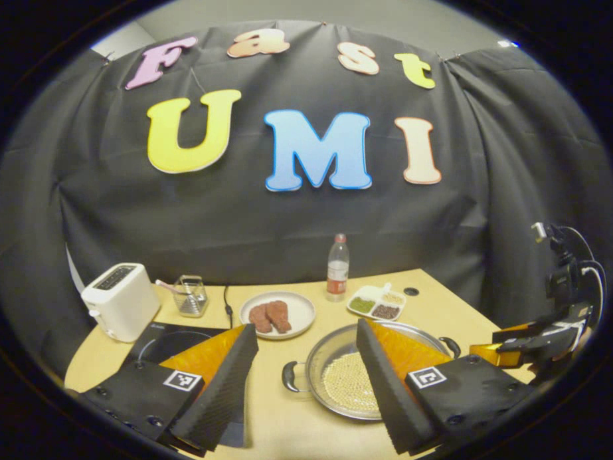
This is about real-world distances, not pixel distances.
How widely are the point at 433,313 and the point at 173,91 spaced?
1.240m

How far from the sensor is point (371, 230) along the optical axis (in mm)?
786

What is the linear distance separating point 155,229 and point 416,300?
0.956 meters

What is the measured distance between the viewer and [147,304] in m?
0.470

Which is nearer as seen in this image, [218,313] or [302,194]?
[218,313]

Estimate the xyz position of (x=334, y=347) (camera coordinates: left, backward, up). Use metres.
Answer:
(-0.062, -0.392, -0.286)

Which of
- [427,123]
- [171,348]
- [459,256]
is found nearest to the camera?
[171,348]

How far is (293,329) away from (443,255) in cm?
80.8

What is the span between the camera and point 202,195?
645 millimetres

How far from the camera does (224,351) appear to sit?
0.325ft

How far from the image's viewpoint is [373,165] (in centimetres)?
71.3

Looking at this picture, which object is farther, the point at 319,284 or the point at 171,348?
the point at 319,284

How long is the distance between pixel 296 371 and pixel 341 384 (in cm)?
11.0

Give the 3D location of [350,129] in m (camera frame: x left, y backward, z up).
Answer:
(-0.158, -0.660, 0.398)

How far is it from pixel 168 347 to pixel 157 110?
85.4cm

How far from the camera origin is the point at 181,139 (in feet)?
1.888

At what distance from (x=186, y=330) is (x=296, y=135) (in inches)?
28.76

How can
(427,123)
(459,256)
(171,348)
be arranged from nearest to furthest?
(171,348) → (427,123) → (459,256)

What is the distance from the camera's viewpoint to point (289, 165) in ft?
2.204

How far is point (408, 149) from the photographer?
71.1 cm

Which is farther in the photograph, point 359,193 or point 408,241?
point 408,241

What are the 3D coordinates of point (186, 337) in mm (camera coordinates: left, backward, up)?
(284, -385, -290)

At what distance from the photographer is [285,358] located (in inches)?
16.12
